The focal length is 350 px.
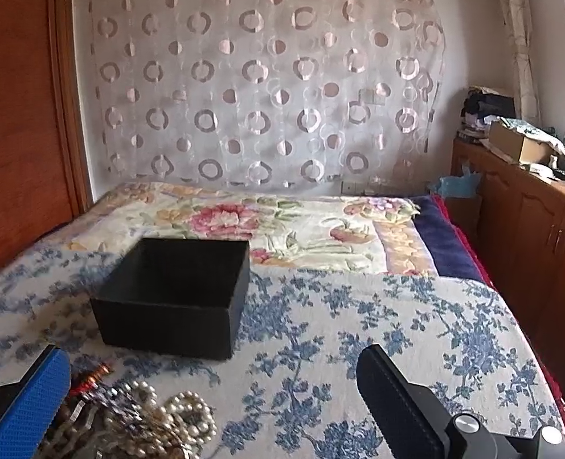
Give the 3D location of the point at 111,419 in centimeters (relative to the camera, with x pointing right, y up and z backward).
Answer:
(-11.6, -13.6, -20.1)

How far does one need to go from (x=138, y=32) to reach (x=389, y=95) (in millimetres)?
1609

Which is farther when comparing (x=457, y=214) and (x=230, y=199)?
(x=457, y=214)

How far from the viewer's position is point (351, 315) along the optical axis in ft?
1.156

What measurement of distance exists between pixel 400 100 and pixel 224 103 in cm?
108.0

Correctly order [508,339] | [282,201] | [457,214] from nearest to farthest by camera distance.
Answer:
[508,339] < [282,201] < [457,214]

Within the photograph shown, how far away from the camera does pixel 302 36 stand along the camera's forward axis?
1.873 metres

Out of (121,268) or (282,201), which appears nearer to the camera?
(121,268)

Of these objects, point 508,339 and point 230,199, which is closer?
point 508,339

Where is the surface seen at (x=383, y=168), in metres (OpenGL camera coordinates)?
(0.643, 0.381, -2.140)

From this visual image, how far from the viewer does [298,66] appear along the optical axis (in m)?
1.950

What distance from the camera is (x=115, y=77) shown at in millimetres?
1970

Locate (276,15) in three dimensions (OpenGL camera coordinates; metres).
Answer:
(0.023, 1.273, -1.823)

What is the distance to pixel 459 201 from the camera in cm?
172.2

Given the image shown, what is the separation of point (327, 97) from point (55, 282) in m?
1.943

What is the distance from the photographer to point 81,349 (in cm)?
28.1

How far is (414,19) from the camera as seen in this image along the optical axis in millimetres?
1768

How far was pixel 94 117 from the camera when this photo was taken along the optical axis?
6.807ft

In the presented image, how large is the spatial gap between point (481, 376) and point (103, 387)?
12.90 inches

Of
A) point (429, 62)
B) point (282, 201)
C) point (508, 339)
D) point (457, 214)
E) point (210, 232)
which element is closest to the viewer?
point (508, 339)

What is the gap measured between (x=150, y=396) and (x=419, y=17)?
2314mm

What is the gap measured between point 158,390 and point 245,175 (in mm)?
2043

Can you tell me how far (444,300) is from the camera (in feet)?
1.236
